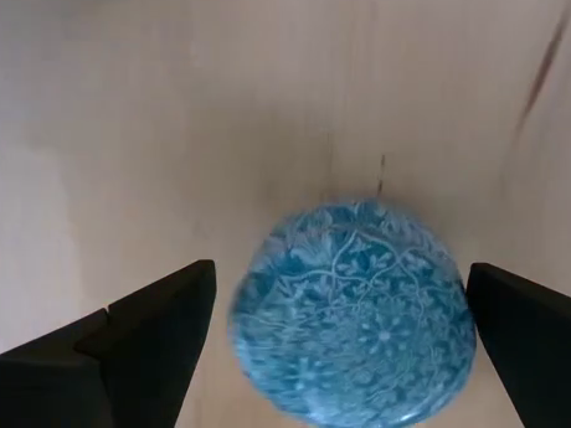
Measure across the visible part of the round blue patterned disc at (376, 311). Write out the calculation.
Physical size ≈ 5.8 cm
Opposite edges: (236, 351), (462, 288)
Size in the image = √((462 − 236)² + (351 − 288)²) = 235 px
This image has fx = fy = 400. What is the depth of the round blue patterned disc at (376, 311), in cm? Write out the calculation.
Depth = focal length × physical size / size in the image = 400 × 5.8 / 235 = 9.9 cm
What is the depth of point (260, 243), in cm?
13.6
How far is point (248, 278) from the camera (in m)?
0.10
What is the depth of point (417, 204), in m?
0.12
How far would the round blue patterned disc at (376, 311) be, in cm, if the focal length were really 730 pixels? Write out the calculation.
Depth = focal length × physical size / size in the image = 730 × 5.8 / 235 = 18.0 cm
